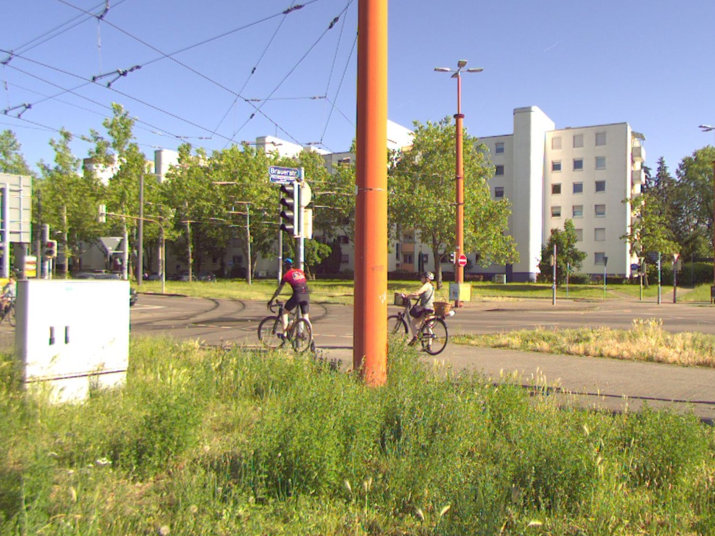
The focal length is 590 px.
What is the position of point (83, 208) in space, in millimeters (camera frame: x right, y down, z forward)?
(-32778, -6969, 73672)

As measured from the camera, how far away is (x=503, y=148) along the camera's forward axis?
2957 inches

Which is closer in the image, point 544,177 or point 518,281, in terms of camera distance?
point 518,281

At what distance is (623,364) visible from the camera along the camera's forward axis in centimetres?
963

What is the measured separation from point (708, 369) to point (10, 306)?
982 centimetres

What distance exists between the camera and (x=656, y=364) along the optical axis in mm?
9521

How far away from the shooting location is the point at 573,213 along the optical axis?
7013 centimetres

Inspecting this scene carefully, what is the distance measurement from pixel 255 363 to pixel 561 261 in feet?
178

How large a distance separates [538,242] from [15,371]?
57736 mm

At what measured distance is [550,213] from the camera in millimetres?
71661

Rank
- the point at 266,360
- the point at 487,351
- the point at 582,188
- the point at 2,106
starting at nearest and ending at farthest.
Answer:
the point at 266,360
the point at 487,351
the point at 2,106
the point at 582,188

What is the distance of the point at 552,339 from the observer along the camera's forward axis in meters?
12.5

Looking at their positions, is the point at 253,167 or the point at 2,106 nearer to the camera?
the point at 2,106

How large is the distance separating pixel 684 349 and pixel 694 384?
304cm

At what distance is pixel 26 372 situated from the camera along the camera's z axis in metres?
6.74

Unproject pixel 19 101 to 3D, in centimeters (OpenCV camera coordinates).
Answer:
(-798, -380, 1464)

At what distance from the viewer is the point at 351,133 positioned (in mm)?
7637

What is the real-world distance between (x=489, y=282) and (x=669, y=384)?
55.7 metres

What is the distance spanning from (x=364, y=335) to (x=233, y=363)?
193 cm

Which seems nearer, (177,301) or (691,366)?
(691,366)

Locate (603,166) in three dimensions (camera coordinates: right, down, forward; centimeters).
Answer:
(2944, -1164, 6832)

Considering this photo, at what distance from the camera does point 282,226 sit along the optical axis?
41.9 feet

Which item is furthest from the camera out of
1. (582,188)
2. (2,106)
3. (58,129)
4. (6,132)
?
(582,188)
